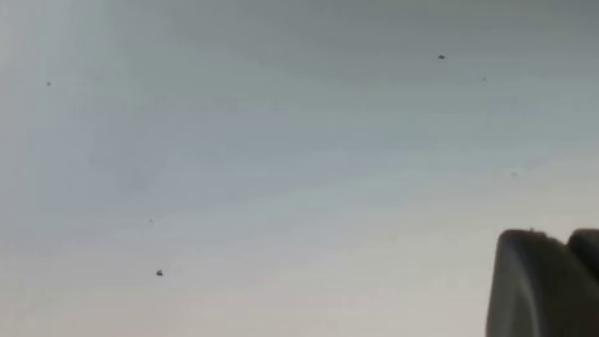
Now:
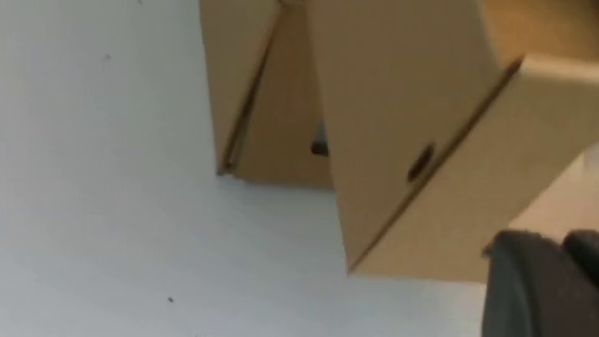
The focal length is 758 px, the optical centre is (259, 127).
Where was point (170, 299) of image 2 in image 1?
[441, 64]
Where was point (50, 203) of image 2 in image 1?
[285, 21]
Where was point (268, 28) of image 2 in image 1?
out of view
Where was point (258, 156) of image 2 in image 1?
out of view
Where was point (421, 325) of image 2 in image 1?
out of view
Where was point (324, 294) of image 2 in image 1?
out of view
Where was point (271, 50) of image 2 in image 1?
out of view
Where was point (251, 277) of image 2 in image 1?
[530, 23]
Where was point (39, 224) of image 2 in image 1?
[279, 39]
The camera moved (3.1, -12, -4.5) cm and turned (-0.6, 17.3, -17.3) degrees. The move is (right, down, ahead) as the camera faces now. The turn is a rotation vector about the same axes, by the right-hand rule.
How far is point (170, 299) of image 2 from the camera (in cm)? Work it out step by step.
Match in image 1: (441, 64)
Lens distortion: small
With the camera's turn undone = (441, 64) rotated by (0.6, -17.3, 17.3) degrees = (223, 79)
Parallax in y = 79 − 299 = -220 px
Pixels from centre = 79 − 127 = -48 px
Depth = (focal length × move down − pixels from centre × move ahead) ÷ parallax = (758 × (-12) − (-48) × (-4.5)) ÷ (-220) = (-9096 − 216) ÷ (-220) = -9312 ÷ (-220) = 42.3 cm
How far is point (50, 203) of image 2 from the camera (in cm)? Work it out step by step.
Match in image 1: (285, 21)
Lens distortion: small
With the camera's turn undone = (285, 21) rotated by (0.6, -17.3, 17.3) degrees = (88, -13)
Parallax in y = -13 − 203 = -216 px
Pixels from centre = -13 − 127 = -140 px
Depth = (focal length × move down − pixels from centre × move ahead) ÷ parallax = (758 × (-12) − (-140) × (-4.5)) ÷ (-216) = (-9096 − 630) ÷ (-216) = -9726 ÷ (-216) = 45.0 cm
